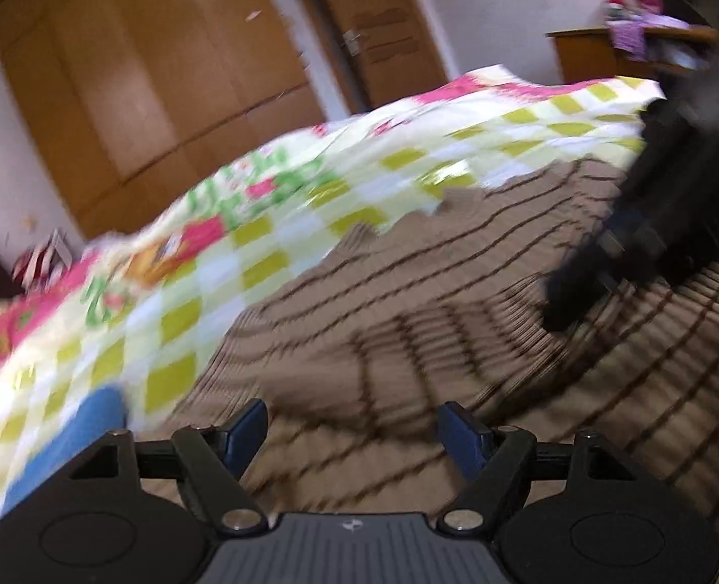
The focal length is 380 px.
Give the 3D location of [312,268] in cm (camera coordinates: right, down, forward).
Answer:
(-4.0, -2.0, 32.5)

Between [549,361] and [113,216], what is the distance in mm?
2319

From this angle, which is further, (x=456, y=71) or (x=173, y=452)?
(x=456, y=71)

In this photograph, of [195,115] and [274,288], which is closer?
[274,288]

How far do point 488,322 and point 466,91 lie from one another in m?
0.96

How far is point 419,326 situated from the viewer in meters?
0.21

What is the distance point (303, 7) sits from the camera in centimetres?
208.4

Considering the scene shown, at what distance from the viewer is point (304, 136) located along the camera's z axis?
39.03 inches

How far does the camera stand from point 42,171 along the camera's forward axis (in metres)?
1.55

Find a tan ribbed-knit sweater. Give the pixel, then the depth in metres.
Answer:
[450,292], 0.249 metres

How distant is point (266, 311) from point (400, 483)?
7.59 inches

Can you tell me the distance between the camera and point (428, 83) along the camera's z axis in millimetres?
2512

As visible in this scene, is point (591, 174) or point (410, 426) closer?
point (410, 426)

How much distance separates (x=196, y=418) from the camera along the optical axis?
22.1 centimetres

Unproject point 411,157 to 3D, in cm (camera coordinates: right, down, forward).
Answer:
(7.0, -18.4, 49.0)

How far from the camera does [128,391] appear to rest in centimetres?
29.5

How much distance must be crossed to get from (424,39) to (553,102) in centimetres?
244.4

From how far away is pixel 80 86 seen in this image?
57.47 inches
